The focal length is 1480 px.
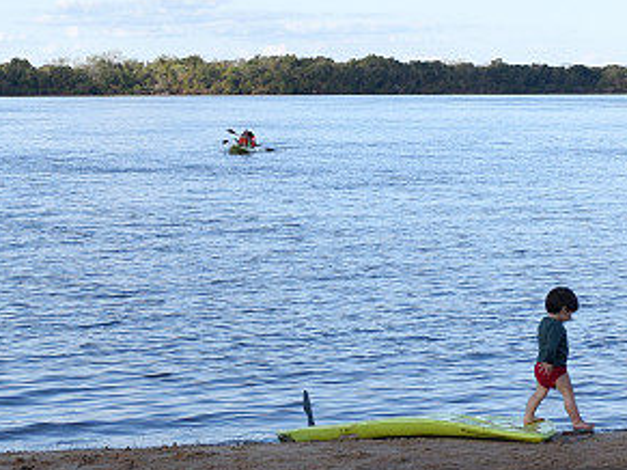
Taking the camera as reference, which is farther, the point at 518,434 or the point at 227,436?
the point at 227,436

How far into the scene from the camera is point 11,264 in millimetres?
40880

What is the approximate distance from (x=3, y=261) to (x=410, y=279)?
38.7ft

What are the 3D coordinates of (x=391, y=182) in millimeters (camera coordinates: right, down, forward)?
(4041, -2738, 76731)

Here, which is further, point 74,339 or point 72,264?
point 72,264

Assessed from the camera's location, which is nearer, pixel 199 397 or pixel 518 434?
pixel 518 434

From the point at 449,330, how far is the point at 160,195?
1651 inches

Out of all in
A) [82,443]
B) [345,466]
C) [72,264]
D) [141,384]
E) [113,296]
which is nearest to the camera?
[345,466]

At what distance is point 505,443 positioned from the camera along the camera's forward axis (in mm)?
16029

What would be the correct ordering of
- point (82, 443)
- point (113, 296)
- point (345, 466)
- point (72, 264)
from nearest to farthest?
point (345, 466) < point (82, 443) < point (113, 296) < point (72, 264)

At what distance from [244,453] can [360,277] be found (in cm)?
2188

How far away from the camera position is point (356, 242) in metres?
46.6

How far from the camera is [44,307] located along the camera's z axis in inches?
1274

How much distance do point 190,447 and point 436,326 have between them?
1291 centimetres

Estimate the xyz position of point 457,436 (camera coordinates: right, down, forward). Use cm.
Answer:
(159, 221, 1632)

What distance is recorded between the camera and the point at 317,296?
112 ft

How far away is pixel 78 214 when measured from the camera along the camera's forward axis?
57634mm

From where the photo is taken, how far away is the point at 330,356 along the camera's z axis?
2604cm

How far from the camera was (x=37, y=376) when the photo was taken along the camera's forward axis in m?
24.4

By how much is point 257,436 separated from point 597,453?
206 inches

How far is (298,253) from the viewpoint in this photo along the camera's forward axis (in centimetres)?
4363

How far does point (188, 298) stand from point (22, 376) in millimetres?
9773

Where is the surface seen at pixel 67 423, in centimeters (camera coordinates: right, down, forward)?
(-328, 252, 2043)
